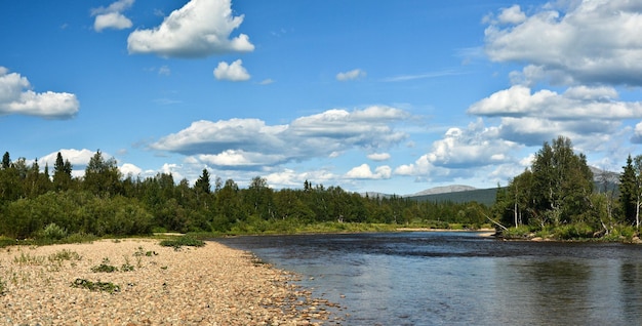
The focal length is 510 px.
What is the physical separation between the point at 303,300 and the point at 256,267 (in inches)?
816

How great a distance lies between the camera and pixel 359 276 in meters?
43.5

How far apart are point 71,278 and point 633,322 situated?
101 feet

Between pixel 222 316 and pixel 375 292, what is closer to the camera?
pixel 222 316

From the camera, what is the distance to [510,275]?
45125 millimetres

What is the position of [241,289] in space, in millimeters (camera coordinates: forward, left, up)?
(32781, 5142, -8193)

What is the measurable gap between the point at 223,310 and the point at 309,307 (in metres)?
5.08

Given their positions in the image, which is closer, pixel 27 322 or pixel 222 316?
pixel 27 322

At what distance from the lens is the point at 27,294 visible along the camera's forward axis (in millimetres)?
23422

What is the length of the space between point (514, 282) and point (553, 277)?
5.51 metres

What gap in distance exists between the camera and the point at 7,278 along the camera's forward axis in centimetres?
2845

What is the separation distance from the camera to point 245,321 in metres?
22.2

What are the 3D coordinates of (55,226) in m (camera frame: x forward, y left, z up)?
(70.19, 36.72, -8.74)

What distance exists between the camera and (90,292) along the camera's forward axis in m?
25.7

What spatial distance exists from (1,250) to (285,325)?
40623 millimetres

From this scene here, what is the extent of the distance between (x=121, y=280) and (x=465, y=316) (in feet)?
67.5

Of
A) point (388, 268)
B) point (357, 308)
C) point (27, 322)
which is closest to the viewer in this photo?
point (27, 322)

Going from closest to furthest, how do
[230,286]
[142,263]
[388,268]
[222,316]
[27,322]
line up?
[27,322] → [222,316] → [230,286] → [142,263] → [388,268]

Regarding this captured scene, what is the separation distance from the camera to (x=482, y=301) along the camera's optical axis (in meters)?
31.1

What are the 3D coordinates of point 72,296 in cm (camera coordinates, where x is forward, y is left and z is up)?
(2372, 1164, -626)

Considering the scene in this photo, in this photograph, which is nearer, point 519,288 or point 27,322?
point 27,322

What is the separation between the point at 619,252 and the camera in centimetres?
7044

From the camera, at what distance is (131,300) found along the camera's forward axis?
24.4 metres
